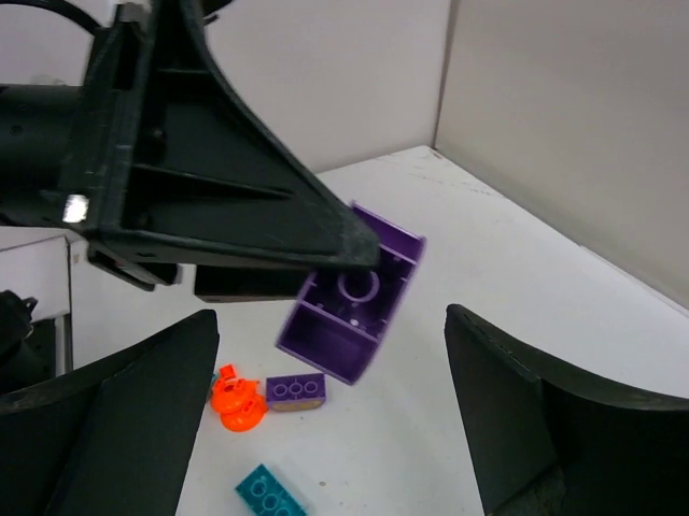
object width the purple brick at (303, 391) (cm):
4
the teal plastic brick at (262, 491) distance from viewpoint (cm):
37
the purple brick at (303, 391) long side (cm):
6
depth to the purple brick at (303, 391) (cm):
44
